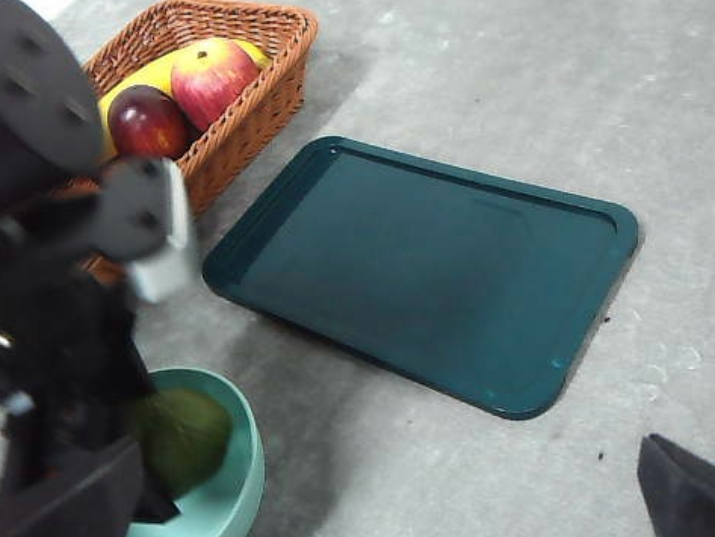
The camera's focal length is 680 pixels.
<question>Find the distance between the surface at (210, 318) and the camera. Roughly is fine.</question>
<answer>471 mm</answer>
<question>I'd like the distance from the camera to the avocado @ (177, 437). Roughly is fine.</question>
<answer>332 mm</answer>
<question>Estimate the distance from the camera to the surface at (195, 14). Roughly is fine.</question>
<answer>652 mm</answer>
